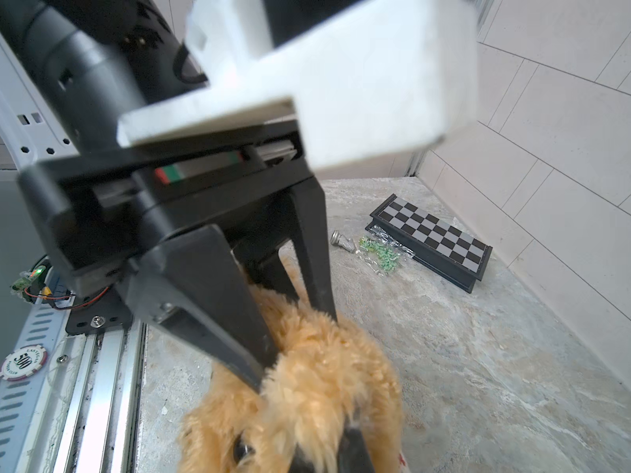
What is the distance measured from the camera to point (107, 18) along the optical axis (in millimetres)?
90

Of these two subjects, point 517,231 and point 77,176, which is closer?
point 77,176

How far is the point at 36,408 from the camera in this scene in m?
0.287

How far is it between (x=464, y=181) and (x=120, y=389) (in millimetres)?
810

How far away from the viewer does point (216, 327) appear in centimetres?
8.1

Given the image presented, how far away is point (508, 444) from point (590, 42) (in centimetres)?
63.3

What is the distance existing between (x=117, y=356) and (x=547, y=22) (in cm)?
90.2

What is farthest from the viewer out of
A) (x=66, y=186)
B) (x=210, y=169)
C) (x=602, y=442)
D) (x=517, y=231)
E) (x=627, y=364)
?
(x=517, y=231)

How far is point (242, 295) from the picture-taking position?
3.42 inches

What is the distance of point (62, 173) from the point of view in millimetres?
65

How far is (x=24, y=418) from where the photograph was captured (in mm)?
279

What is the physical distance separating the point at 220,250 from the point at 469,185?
0.769 meters

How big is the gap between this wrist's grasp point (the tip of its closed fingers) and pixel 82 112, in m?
0.122

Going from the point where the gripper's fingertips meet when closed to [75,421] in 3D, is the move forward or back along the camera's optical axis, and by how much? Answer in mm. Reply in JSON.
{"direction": "forward", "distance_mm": 194}

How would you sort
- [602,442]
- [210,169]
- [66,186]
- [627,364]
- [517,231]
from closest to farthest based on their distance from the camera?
[66,186] < [210,169] < [602,442] < [627,364] < [517,231]

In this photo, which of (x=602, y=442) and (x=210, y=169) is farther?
(x=602, y=442)

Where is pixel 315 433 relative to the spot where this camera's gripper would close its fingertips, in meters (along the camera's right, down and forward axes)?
(-0.002, -0.007, -0.022)

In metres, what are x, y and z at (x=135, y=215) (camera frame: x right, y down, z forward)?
(-0.050, -0.005, 0.076)

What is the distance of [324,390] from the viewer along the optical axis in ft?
0.261

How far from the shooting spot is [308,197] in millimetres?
116

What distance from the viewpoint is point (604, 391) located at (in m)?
0.405

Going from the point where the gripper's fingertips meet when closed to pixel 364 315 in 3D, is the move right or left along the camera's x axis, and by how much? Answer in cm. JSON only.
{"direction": "right", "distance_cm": 8.1}

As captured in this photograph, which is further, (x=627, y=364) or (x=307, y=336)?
(x=627, y=364)

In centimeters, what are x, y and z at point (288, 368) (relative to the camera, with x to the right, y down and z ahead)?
(-0.9, 4.2, 8.7)

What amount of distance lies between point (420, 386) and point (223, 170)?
0.399 m

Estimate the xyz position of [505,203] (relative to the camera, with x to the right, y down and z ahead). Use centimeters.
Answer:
(44.7, -7.0, 61.6)

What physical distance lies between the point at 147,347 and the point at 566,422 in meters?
0.601
